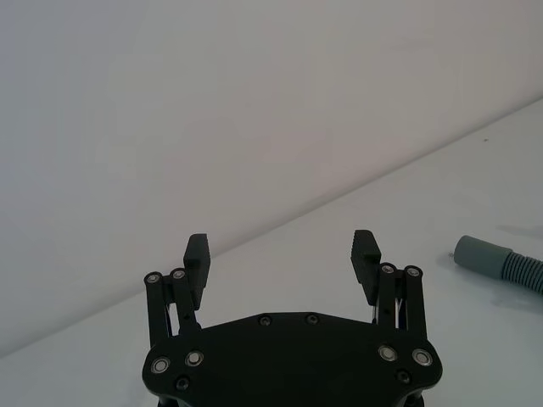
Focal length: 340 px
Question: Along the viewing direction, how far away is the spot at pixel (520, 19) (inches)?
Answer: 22.3 in

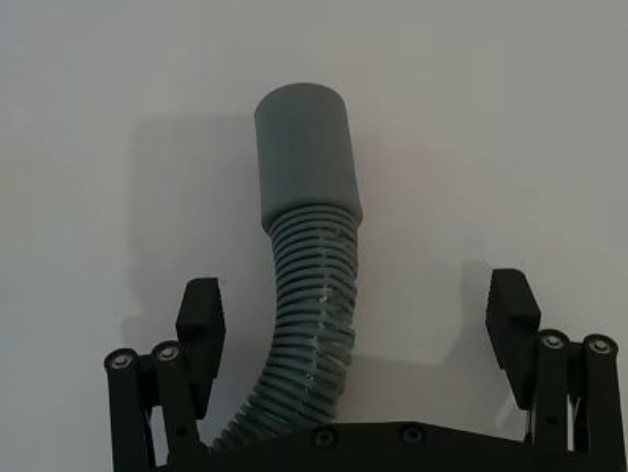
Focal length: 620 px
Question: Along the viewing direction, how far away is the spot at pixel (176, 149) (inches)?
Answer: 8.4 in

